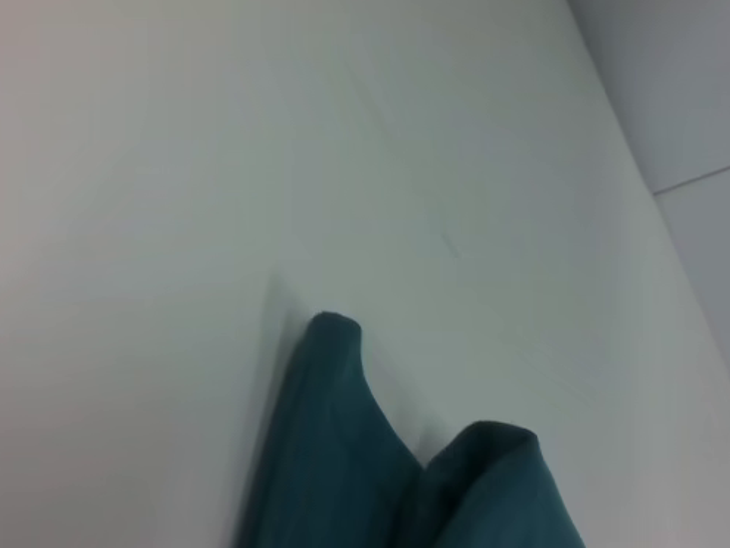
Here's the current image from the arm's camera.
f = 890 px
Which is at less depth: the spot at <118, 305> or the spot at <586, 177>? the spot at <118, 305>
Is the gap between the camera and the spot at <115, 106> smaller than 110 mm? Return a boolean. false
The spot at <118, 305> to the spot at <586, 177>, how far? No need to be exact. roughly 561 mm
Give the depth of the spot at <59, 21> relative to the camera. No need to be exact. roughly 192 mm
